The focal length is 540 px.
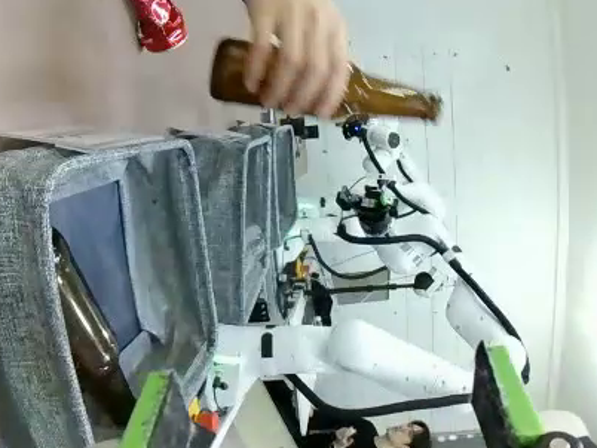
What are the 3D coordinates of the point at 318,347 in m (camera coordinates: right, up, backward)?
(0.042, -0.264, -1.128)

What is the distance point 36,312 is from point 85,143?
0.118m

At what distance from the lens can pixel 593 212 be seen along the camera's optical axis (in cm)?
309.8

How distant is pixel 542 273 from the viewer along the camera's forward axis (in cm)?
365.7

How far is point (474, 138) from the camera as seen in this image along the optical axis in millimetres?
3613

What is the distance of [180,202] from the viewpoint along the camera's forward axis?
0.522 meters

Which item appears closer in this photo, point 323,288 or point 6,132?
point 6,132

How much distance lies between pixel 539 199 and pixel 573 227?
0.324 m

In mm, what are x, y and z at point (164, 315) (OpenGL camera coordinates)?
(-139, -94, -541)

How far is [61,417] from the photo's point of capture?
0.270 meters

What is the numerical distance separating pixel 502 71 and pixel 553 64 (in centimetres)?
37.8

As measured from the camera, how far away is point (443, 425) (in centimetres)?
406.5

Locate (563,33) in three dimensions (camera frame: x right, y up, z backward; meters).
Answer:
(1.823, 1.322, -3.255)

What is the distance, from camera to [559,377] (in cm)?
371.3

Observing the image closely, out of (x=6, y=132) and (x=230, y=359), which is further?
(x=230, y=359)

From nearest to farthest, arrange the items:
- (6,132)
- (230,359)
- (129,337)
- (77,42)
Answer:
1. (6,132)
2. (77,42)
3. (129,337)
4. (230,359)

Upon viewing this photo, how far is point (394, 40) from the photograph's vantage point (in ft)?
11.811

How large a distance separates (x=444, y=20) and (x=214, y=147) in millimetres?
3388

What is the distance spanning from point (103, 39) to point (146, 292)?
256 millimetres

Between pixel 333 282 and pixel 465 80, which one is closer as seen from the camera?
pixel 333 282

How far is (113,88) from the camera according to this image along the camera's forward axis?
1.667 feet

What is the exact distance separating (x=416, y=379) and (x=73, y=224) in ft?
2.787

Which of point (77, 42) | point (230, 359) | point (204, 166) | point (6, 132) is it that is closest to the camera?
point (6, 132)
